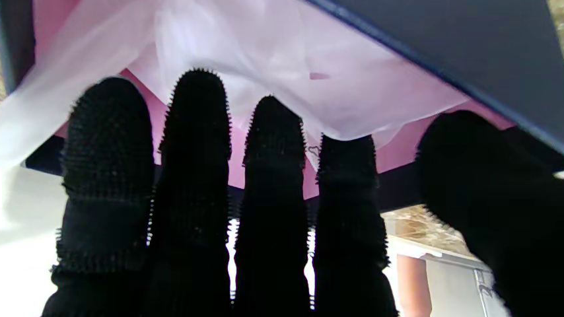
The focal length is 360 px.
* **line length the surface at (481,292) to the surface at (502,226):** 719 mm
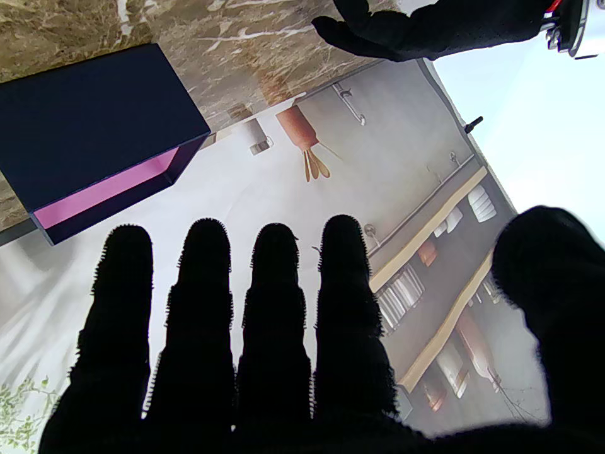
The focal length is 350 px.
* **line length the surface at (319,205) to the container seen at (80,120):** 590 mm
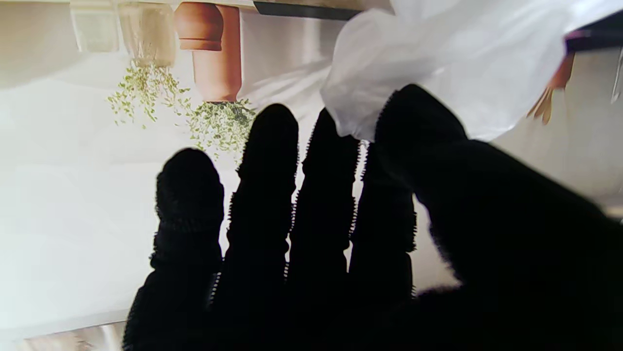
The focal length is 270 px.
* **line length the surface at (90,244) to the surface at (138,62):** 385 mm
